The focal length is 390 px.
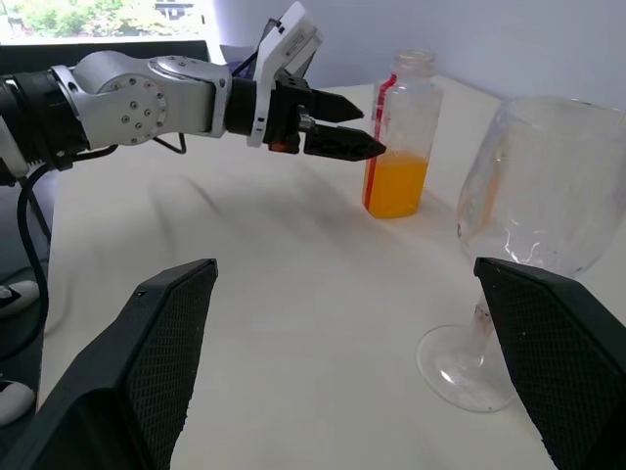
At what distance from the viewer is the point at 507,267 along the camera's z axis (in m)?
0.092

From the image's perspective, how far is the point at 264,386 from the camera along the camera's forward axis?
23.7 cm

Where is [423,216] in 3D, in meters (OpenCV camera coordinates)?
(0.116, -0.018, 0.382)

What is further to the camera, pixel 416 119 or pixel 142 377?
pixel 416 119

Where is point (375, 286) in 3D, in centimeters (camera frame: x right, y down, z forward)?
(5.5, 4.1, 30.7)

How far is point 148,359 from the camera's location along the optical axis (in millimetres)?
64

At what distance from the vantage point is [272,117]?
1.074ft

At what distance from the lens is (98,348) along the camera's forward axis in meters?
0.062

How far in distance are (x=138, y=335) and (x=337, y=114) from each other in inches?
13.69

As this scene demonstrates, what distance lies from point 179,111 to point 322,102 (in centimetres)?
13.0

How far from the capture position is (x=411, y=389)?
23.7cm

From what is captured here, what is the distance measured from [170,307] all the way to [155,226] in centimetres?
31.8

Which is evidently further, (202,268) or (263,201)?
(263,201)

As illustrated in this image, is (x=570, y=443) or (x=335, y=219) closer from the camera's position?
(x=570, y=443)

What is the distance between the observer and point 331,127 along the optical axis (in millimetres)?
329

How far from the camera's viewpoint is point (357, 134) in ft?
1.101

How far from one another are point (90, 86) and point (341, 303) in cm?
24.2

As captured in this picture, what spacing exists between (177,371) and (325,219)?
0.310 metres

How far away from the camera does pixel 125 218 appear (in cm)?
37.7

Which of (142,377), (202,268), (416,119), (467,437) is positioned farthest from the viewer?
(416,119)

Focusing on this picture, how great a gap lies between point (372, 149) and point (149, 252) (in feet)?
0.712

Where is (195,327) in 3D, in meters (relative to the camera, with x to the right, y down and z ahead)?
(-0.024, 0.020, 0.084)

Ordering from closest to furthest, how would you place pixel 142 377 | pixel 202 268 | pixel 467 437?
pixel 142 377 → pixel 202 268 → pixel 467 437
